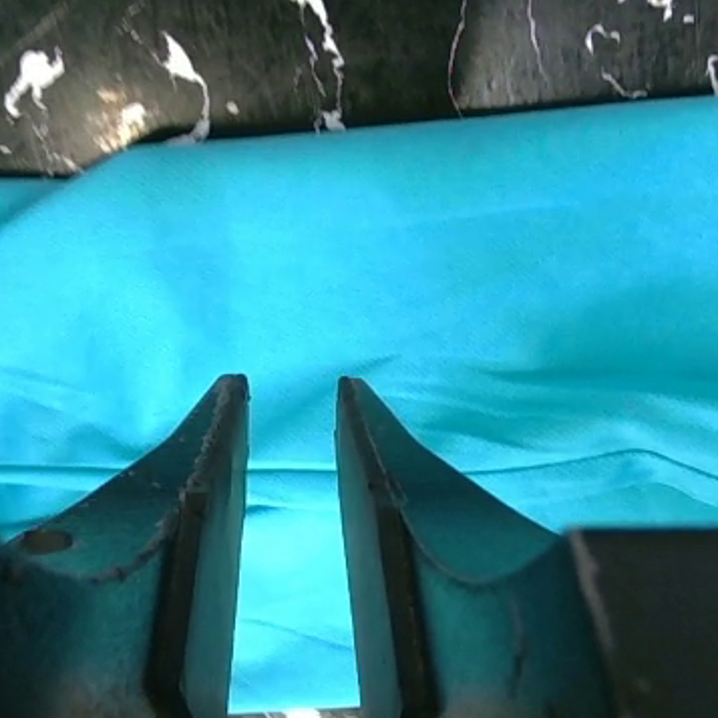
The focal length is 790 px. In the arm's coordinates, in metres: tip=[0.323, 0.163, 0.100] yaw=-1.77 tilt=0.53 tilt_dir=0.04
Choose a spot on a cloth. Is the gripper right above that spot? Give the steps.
Cloth: pixel (640, 312)
Going straight down, the gripper lands at: (332, 253)
Error right in the image ≈ 0.089 m
Error up in the image ≈ -0.016 m
Image right, in the arm's axes = (cos(yaw), sin(yaw)) = (cos(-1.77), sin(-1.77)) = (-0.198, -0.980)
Image up, in the arm's axes = (-sin(yaw), cos(yaw)) = (0.980, -0.198)
Move = error right * image right + error up * image up = 0.089 * (-0.198, -0.980) + (-0.016) * (0.980, -0.198) = (-0.033, -0.084) m
Target = tip + move = (0.323, 0.163) + (-0.033, -0.084) = (0.290, 0.079) m
Distance to move = sqrt((-0.033)^2 + (-0.084)^2) = 0.090 m
Lined up (within 0.02 m)? 0.090 >= 0.02, so no
